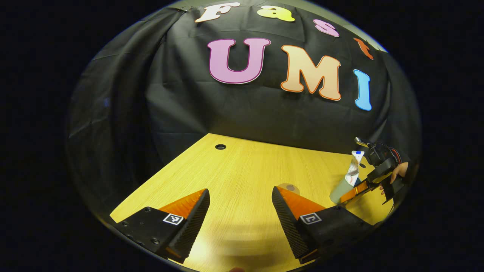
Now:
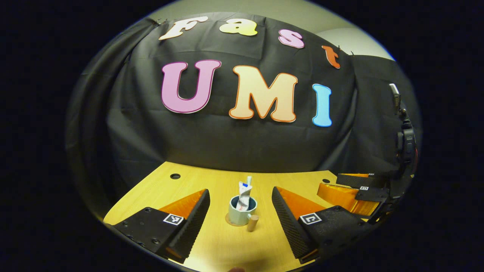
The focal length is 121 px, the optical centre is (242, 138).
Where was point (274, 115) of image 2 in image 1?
[322, 91]
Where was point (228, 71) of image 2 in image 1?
[276, 49]
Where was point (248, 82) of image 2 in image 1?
[297, 60]
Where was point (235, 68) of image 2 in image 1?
[283, 47]
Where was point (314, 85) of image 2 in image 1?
[354, 70]
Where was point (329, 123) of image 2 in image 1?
[369, 107]
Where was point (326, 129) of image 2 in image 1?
[367, 113]
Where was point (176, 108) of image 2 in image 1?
[226, 79]
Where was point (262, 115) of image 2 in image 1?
[311, 91]
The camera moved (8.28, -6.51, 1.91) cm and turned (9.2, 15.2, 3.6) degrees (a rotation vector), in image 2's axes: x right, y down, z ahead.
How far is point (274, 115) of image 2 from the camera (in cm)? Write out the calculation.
Match in image 1: (322, 91)
Lens distortion: too large to triangulate
Depth by eye ≈ 56.6 cm
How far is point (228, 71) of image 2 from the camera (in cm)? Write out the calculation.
Match in image 1: (276, 49)
Lens distortion: too large to triangulate
Depth by eye ≈ 48.3 cm
